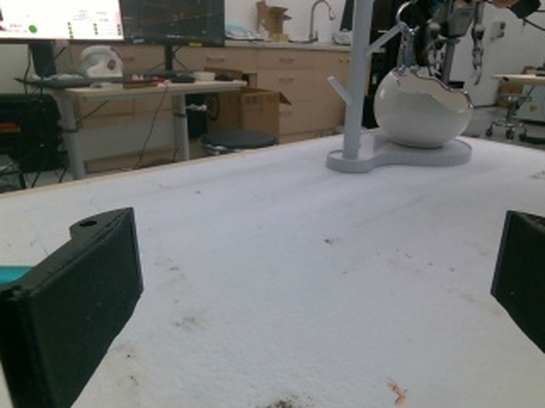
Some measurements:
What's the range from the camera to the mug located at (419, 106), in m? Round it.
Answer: 0.48m from the camera.
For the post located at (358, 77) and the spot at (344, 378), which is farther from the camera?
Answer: That's the post located at (358, 77).
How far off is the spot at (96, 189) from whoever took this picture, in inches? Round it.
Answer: Around 15in.
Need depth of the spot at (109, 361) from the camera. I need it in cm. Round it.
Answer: Depth: 17cm.
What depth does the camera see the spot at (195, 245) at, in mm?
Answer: Around 276mm.
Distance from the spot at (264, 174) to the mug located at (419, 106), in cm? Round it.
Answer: I'd say 23cm.
